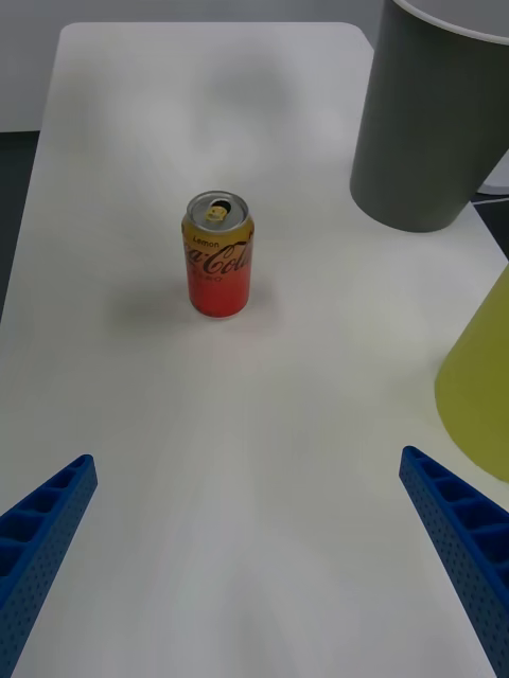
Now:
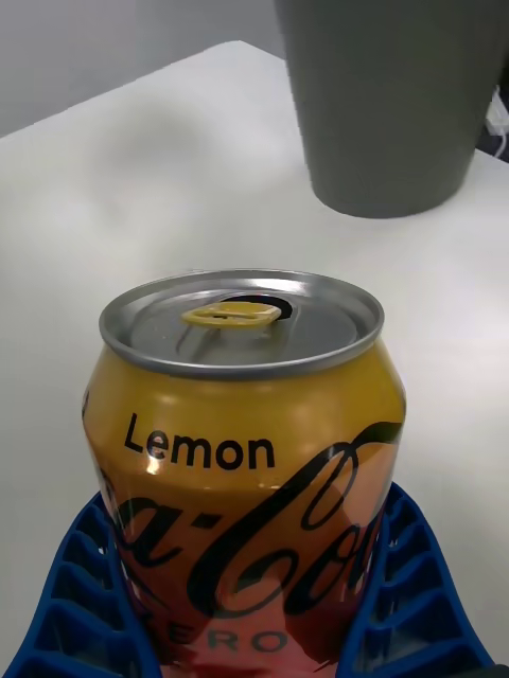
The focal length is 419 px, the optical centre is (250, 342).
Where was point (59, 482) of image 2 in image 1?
[114, 297]
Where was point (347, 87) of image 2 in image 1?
[393, 129]
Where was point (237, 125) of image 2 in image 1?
[319, 106]
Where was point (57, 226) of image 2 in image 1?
[156, 127]
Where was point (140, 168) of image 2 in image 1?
[233, 108]
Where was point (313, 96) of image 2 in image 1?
[372, 122]
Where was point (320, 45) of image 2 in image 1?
[388, 94]
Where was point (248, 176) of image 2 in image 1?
[310, 152]
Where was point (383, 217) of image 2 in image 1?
[385, 224]
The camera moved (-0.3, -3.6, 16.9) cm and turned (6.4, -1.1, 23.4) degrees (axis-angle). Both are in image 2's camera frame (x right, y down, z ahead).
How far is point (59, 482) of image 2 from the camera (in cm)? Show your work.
Match in image 1: (114, 297)
Lens distortion: small
Corrected for the turn = (114, 297) rotated by (-6.4, 1.1, -23.4) degrees = (125, 399)
Disparity in y = 399 - 482 = -83 px
Pixels from centre = 399 - 342 = 57 px
Depth = (focal length * move down - pixels from centre * move ahead) / disparity = (419 * (-3.6) - 57 * 16.9) / (-83) = (-1508.4 - 963.3) / (-83) = -2471.7 / (-83) = 29.8 cm
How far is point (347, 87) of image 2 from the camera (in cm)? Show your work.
Match in image 1: (393, 129)
Lens distortion: small
Corrected for the turn = (393, 129) rotated by (-6.4, 1.1, -23.4) degrees = (311, 145)
Disparity in y = 145 - 87 = 58 px
Pixels from centre = 145 - 342 = -197 px
Depth = (focal length * move down - pixels from centre * move ahead) / disparity = (419 * (-3.6) - (-197) * 16.9) / 58 = (-1508.4 - (-3329.3)) / 58 = 1820.9 / 58 = 31.4 cm
